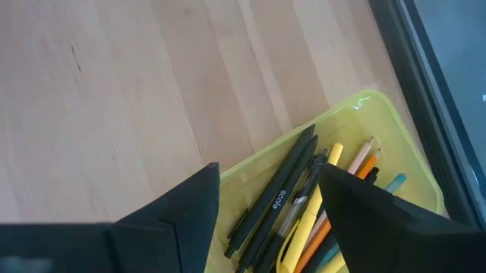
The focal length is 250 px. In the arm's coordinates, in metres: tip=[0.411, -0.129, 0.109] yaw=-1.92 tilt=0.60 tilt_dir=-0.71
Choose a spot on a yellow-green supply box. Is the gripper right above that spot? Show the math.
Yellow-green supply box: pixel (363, 105)
Spot straight below the gripper: (224, 181)
Error right in the picture: about 0.144 m
Error up in the picture: about 0.078 m
Picture right, in the arm's axes = (cos(yaw), sin(yaw)) = (cos(-1.92), sin(-1.92)) = (-0.342, -0.940)
Picture up, in the arm's axes = (-sin(yaw), cos(yaw)) = (0.940, -0.342)
Move = error right * picture right + error up * picture up = 0.144 * (-0.342, -0.940) + 0.078 * (0.940, -0.342) = (0.024, -0.162) m
Goal = tip + move = (0.411, -0.129) + (0.024, -0.162) = (0.435, -0.291) m
Distance to move = sqrt(0.024^2 + (-0.162)^2) = 0.164 m
Lined up (within 0.02 m)? 0.164 >= 0.02, so no
